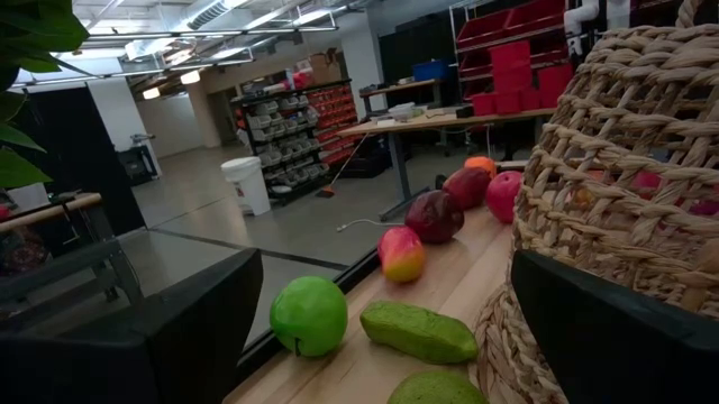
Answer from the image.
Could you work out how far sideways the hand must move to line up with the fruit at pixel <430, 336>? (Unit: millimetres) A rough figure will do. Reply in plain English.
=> Best guess: 51 millimetres right.
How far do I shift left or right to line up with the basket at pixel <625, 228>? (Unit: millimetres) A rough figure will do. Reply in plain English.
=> 114 millimetres right, more or less.
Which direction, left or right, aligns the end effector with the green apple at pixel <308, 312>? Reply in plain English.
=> My answer: left.
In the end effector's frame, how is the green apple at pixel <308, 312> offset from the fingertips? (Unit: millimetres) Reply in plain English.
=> It's 65 millimetres left, 168 millimetres down and 205 millimetres forward.
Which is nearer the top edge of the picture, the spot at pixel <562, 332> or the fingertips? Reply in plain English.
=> The fingertips are closer to the top edge than the spot at pixel <562, 332>.
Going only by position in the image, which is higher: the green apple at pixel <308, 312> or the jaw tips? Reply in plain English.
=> The jaw tips are higher in the image.
